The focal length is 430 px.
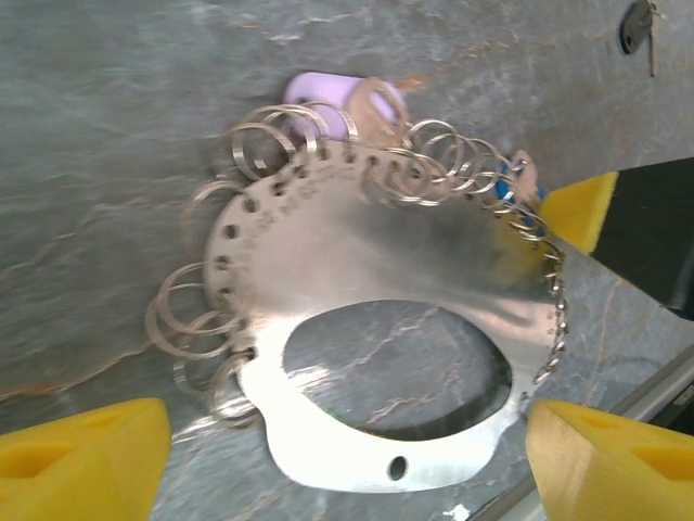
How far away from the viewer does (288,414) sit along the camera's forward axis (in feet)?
0.433

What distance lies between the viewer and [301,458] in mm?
136

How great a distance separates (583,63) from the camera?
249mm

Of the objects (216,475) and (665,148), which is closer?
(216,475)

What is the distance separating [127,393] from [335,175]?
0.087 m

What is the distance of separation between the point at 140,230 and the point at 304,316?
0.054m

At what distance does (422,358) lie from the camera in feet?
0.564

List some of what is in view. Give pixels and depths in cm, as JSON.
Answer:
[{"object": "lilac tag", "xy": [325, 89], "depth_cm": 13.9}]

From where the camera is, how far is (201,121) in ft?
0.392

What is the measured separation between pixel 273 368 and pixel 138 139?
74mm

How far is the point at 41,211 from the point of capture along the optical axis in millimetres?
98

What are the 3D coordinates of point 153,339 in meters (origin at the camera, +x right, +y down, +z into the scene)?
(-0.050, 0.021, 0.113)

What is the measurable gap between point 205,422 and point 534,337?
15.2 cm

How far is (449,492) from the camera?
0.600 feet

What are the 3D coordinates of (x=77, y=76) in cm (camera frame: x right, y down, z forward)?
(-6.4, -4.5, 10.2)

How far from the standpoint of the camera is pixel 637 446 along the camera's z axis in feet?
0.230

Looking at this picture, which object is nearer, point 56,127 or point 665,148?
point 56,127

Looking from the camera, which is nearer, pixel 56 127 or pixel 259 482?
pixel 56 127
